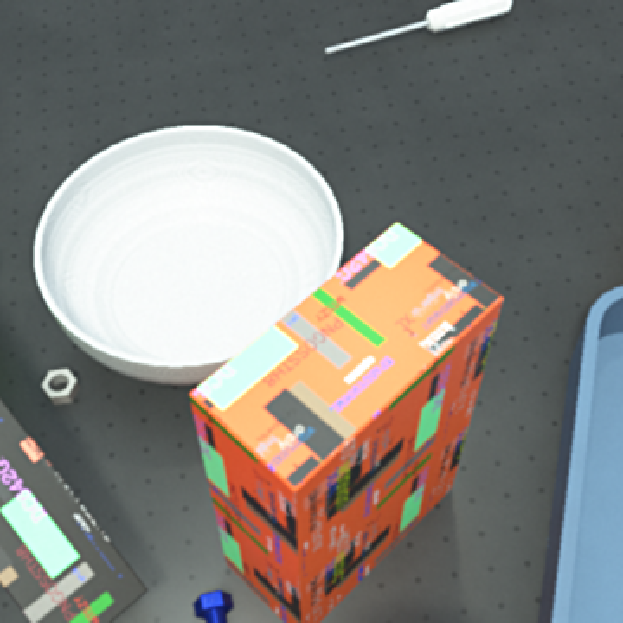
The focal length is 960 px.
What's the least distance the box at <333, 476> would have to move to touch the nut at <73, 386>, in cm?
~12.4 centimetres
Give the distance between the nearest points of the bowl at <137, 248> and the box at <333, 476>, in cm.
~4.6 centimetres
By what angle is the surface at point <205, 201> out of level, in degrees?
~39 degrees
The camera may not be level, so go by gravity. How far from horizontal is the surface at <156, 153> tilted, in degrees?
~81 degrees
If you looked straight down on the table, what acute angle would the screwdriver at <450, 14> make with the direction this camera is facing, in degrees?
~69 degrees
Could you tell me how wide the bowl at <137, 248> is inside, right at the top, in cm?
~15.5 centimetres
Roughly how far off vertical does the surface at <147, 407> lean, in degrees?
~90 degrees
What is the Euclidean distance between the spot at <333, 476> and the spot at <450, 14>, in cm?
~43.7 centimetres
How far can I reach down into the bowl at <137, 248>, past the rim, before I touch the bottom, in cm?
~4.9 centimetres
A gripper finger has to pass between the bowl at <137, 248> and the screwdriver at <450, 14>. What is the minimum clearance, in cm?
~13.7 centimetres
